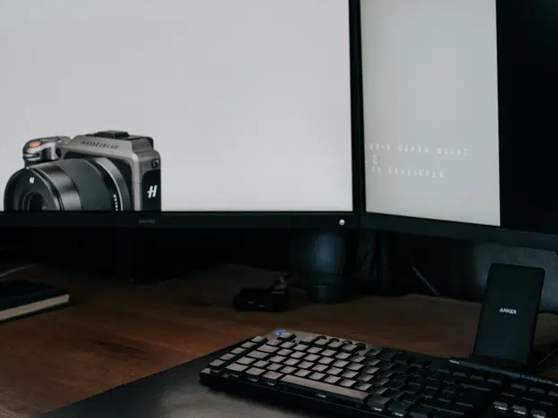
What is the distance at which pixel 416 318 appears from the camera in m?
1.30

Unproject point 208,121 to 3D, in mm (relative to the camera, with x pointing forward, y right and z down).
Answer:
(1364, -96, -119)

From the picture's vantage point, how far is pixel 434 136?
1.22 metres

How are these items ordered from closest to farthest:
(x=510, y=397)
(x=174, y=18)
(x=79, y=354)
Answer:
(x=510, y=397)
(x=79, y=354)
(x=174, y=18)

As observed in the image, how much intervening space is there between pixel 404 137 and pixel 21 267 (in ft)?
2.23

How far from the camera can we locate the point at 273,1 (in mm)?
1318

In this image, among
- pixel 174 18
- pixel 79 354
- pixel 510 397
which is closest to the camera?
pixel 510 397

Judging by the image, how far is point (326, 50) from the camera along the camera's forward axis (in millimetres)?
1309

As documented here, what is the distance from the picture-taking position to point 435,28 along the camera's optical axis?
1.20 meters

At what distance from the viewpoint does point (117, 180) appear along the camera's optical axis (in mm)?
1385

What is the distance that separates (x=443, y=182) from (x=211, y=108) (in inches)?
13.3

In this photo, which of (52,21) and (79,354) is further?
(52,21)

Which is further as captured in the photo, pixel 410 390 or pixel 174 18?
pixel 174 18

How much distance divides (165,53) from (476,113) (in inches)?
17.2

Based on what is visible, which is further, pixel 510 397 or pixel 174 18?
pixel 174 18

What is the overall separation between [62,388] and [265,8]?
58cm

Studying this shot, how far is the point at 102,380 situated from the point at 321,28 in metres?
0.55

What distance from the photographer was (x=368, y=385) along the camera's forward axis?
37.7 inches

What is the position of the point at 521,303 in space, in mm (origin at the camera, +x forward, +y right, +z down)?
(1093, 260, 101)

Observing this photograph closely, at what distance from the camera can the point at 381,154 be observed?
1.29 metres

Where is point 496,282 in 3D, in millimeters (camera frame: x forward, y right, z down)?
(1112, 237, 80)

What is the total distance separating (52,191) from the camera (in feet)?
4.61

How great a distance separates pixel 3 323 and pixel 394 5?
64 cm
